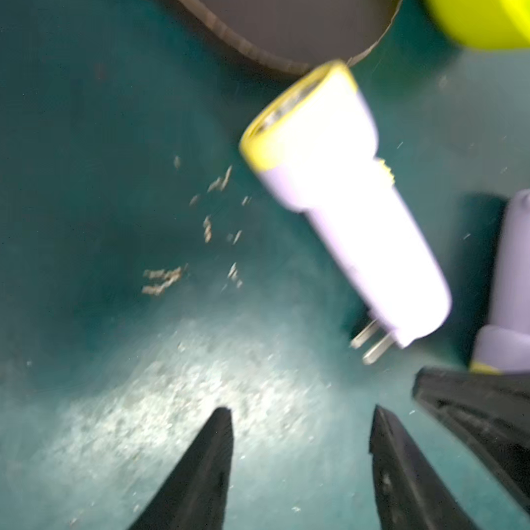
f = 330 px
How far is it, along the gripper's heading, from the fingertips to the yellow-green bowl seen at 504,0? Estimated 4.2 inches.
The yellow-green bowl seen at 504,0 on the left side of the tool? nope
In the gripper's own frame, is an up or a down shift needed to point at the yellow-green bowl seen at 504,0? It's up in the gripper's frame.
